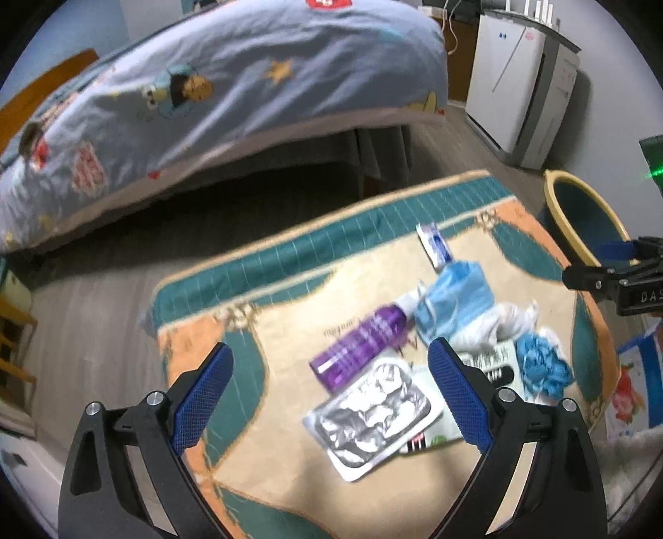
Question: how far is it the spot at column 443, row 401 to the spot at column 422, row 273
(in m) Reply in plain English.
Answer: A straight line from the spot at column 443, row 401 to the spot at column 422, row 273 would be 0.133 metres long.

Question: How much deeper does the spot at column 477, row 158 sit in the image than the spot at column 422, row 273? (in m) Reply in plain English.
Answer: Along the optical axis, the spot at column 477, row 158 is offset behind the spot at column 422, row 273 by 0.494 metres.

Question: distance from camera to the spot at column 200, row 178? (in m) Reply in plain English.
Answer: The camera sees the spot at column 200, row 178 at a depth of 0.480 metres.

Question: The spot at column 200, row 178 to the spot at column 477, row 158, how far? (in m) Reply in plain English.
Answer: From the spot at column 200, row 178 to the spot at column 477, row 158 it is 0.887 metres.

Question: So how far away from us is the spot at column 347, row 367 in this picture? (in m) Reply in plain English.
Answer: As far as I can tell, the spot at column 347, row 367 is 0.189 metres from the camera.

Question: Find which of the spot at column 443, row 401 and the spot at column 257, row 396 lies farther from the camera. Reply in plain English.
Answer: Comparing how far the spot at column 443, row 401 and the spot at column 257, row 396 are from the camera, the farther is the spot at column 257, row 396.

